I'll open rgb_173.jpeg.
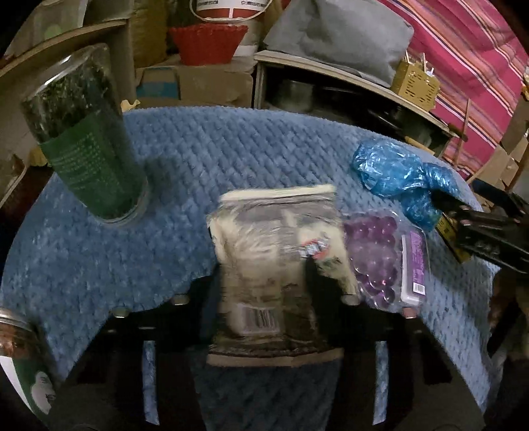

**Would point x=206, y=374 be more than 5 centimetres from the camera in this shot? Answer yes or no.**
Yes.

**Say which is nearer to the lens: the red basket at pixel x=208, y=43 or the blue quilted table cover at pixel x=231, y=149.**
The blue quilted table cover is nearer.

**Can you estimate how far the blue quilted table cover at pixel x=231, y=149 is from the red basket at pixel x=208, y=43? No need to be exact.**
roughly 45 centimetres

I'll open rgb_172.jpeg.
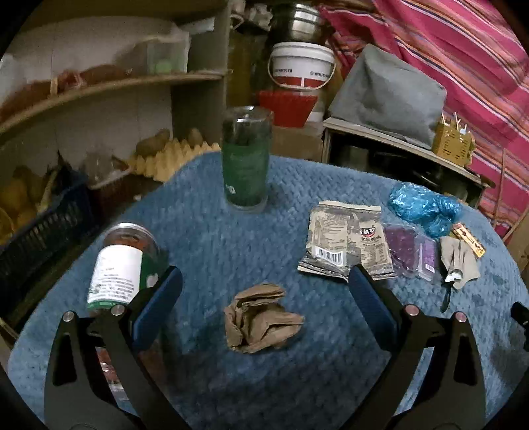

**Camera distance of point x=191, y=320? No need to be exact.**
The depth is 14 centimetres.

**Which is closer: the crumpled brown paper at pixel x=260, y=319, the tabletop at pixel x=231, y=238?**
That would be the crumpled brown paper.

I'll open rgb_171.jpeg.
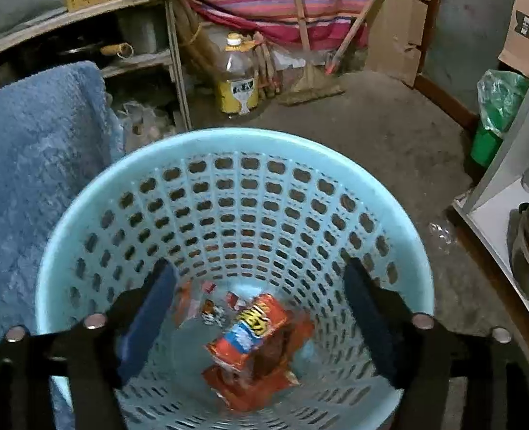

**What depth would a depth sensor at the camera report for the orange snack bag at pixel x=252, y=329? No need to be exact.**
Looks like 30 centimetres.

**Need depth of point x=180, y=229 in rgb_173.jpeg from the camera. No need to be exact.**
About 14 centimetres from the camera.

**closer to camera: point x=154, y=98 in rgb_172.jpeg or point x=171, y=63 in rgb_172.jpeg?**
point x=171, y=63 in rgb_172.jpeg

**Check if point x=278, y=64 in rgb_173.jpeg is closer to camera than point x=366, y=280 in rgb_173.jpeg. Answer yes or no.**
No.

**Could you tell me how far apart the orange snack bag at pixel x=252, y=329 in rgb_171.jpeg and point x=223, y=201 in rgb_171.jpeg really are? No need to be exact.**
approx 14 centimetres

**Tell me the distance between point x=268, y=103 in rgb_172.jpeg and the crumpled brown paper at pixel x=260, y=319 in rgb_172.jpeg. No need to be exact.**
Straight line: 69 centimetres.

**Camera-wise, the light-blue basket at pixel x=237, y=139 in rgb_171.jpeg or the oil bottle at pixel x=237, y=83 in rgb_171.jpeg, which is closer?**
The light-blue basket is in front.

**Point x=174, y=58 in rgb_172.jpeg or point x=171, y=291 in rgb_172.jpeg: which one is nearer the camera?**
Point x=171, y=291 in rgb_172.jpeg is nearer.

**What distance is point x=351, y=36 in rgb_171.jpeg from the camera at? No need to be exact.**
About 117 centimetres.

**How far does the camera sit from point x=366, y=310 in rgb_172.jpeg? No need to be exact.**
I'd say 8 centimetres.

